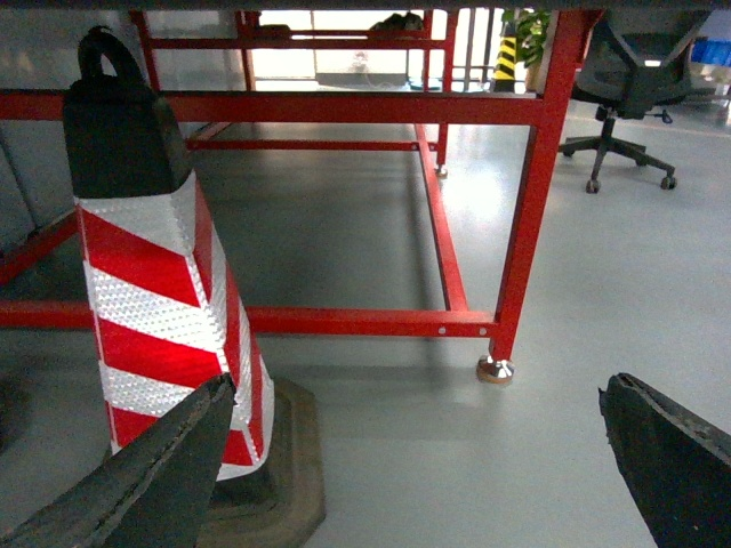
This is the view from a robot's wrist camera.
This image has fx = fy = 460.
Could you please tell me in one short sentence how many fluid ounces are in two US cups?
There are 16 US fluid ounces in two US cups.
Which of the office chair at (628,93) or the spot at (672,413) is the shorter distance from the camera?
The spot at (672,413).
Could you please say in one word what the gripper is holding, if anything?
Nothing
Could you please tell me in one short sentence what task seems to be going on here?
The robot may be moving near a traffic cone beside a red metal frame, but the exact task isn't clear.
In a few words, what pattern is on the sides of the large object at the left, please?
Slanted red and white stripes
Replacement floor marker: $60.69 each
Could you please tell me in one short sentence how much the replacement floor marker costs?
The replacement floor marker costs $60.69.
